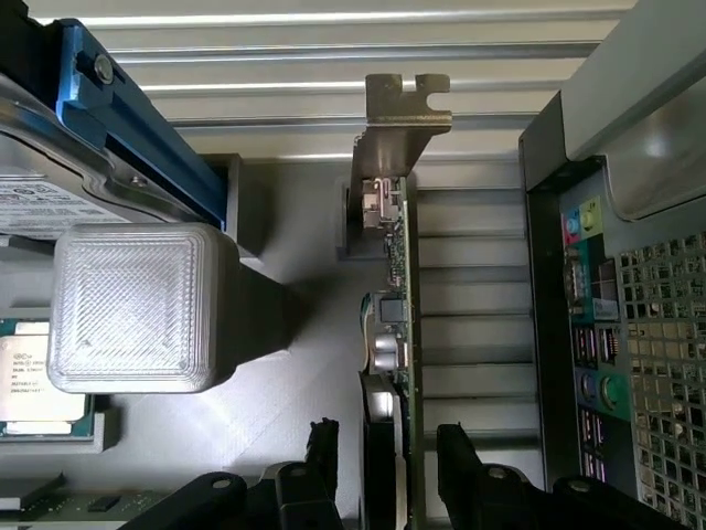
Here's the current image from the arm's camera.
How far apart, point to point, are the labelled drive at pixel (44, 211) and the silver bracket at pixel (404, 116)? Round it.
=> 13 centimetres
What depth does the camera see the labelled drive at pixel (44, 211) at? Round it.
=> 14 centimetres
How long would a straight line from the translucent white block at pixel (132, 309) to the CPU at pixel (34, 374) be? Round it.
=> 17 centimetres
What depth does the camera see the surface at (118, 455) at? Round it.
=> 20 centimetres
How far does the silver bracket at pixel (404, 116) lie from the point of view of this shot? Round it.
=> 9 centimetres
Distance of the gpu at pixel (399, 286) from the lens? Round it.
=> 14 centimetres
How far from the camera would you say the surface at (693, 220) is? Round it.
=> 12 centimetres
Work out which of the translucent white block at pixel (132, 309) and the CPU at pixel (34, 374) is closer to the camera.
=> The translucent white block
